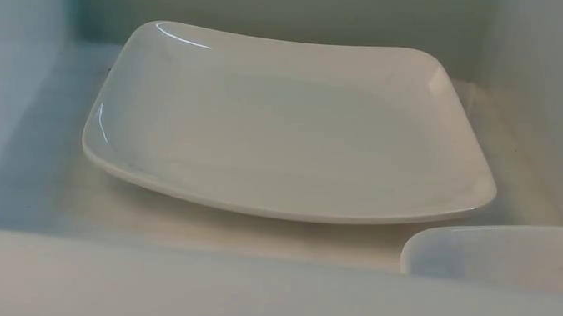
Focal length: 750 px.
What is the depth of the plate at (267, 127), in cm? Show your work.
Real span ≈ 22.9 cm
Edge pixels: (93, 105), (480, 148)
Apparent span = sqrt((480 - 93)^2 + (148 - 105)^2) = 389 px
Depth = focal length * real span / apparent span = 750 * 22.9 / 389 = 44.2 cm
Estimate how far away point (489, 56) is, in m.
0.55
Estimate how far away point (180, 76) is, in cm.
50.9
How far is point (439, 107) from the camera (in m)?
0.49
